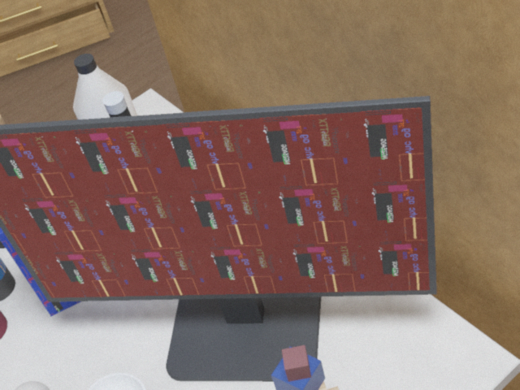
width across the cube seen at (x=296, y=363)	27 mm
